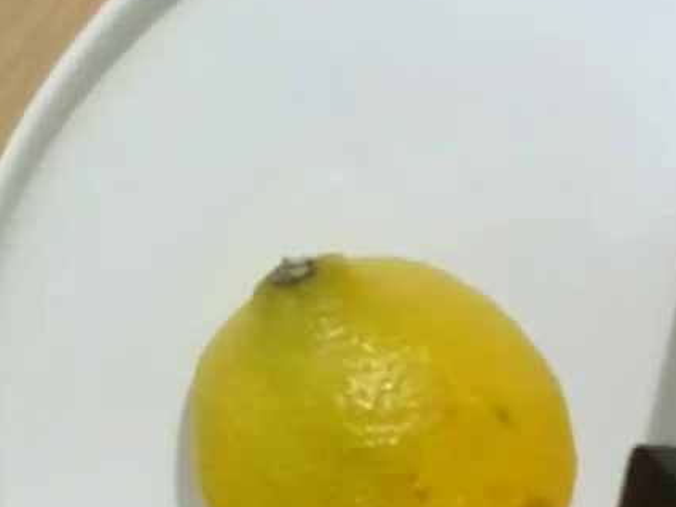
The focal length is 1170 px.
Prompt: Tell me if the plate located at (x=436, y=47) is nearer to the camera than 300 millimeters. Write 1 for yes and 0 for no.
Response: 1

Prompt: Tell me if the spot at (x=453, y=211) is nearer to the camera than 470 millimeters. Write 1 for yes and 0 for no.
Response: 1

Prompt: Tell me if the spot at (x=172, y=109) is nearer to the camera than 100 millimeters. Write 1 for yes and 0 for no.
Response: 0

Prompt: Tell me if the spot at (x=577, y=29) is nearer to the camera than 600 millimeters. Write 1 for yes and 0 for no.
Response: 1

